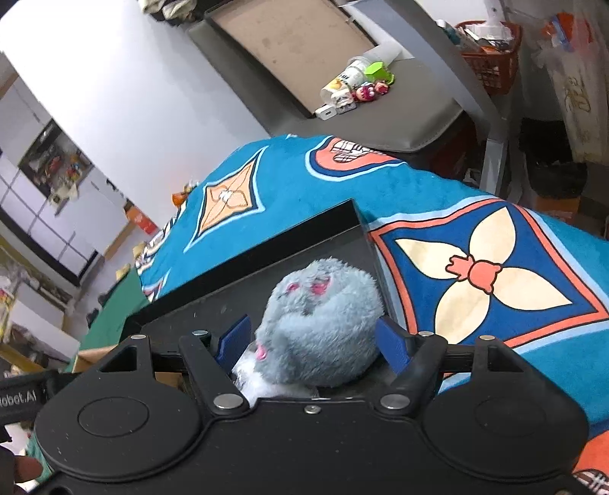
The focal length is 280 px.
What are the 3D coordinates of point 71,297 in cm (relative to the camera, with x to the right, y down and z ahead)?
(-279.0, 54.8, 236.5)

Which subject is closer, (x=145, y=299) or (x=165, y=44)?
(x=145, y=299)

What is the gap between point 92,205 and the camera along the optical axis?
2031 millimetres

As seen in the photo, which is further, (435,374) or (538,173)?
(538,173)

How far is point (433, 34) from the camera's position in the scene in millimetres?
222

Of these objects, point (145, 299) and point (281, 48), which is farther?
point (281, 48)

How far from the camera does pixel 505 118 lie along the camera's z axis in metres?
0.413

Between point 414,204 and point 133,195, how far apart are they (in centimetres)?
150.3

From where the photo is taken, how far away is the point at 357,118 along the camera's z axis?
0.508 m

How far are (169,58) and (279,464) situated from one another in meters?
1.659

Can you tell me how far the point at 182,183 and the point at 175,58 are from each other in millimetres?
716

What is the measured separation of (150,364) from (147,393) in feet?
0.054

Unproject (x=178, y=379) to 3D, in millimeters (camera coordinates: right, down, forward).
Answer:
(-130, 126, 234)

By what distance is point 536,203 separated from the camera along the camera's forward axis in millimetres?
441

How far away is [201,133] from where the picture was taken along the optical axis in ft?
4.529

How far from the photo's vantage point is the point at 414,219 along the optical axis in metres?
0.245

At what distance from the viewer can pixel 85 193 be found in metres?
1.942
